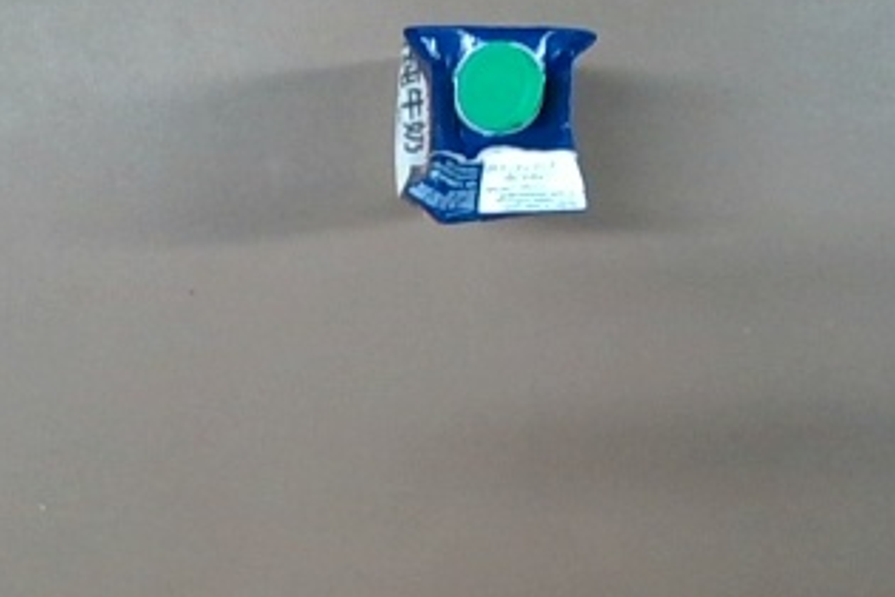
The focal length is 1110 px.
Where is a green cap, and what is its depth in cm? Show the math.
Pixel: (498, 86)
Edges: (500, 44), (500, 135)
Apparent span = 135 - 44 = 91 px
True span ~ 3.2 cm
Depth = focal length * true span / apparent span = 1110 * 3.2 / 91 = 39.0 cm
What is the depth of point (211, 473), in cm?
63.2
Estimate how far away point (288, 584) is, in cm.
64.8
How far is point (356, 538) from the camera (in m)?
0.641
